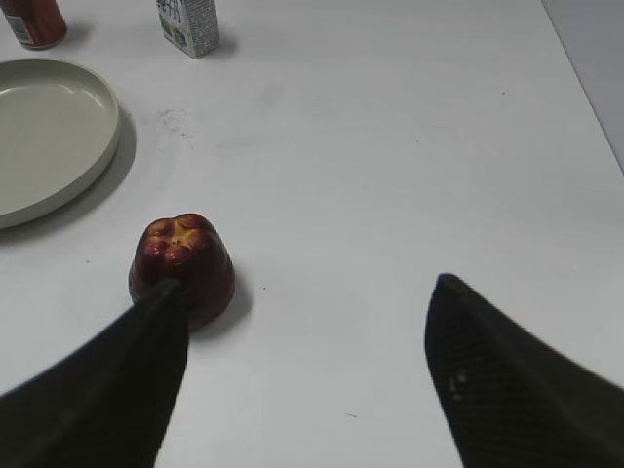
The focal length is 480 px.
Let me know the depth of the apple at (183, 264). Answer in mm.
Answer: 304
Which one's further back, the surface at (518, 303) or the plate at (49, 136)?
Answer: plate at (49, 136)
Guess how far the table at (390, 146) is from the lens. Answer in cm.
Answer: 47.2
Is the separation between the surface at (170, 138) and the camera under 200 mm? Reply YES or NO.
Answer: NO
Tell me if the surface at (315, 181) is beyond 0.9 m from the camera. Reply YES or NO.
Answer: NO
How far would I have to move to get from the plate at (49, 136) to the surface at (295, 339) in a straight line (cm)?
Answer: 32.0
